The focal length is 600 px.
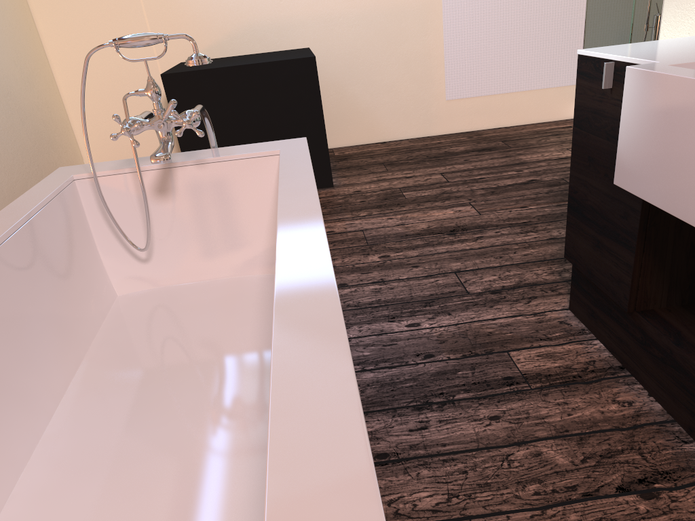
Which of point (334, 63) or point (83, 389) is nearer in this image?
point (83, 389)

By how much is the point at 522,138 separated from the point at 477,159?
2.01 feet

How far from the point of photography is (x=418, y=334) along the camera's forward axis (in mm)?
2051

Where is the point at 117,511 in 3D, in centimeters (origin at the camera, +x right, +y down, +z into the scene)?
(-41, 40, 106)

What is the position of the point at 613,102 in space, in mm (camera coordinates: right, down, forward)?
(685, -468, 1547)

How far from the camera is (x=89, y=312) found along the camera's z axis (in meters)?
1.68

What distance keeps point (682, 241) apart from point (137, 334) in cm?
145

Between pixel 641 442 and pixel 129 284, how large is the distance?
1.52 metres

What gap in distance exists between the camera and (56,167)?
13.4ft

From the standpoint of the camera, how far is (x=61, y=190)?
1.70 meters

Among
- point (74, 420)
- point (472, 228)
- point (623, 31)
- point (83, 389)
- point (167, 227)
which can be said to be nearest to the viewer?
point (74, 420)

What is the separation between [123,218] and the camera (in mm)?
1855

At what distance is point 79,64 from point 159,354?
3.60 m

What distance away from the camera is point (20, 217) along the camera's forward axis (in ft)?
4.73

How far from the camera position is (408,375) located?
1.84 meters

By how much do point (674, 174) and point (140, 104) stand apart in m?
4.10

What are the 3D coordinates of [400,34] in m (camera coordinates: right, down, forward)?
(0.39, -1.85, 4.45)

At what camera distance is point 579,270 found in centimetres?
191

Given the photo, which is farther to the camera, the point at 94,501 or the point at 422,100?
the point at 422,100

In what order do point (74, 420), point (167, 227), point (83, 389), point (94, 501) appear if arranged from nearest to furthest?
1. point (94, 501)
2. point (74, 420)
3. point (83, 389)
4. point (167, 227)

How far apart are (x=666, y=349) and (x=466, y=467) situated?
0.59 meters

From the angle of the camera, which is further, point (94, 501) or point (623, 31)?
point (623, 31)

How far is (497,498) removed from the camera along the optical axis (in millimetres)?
1385
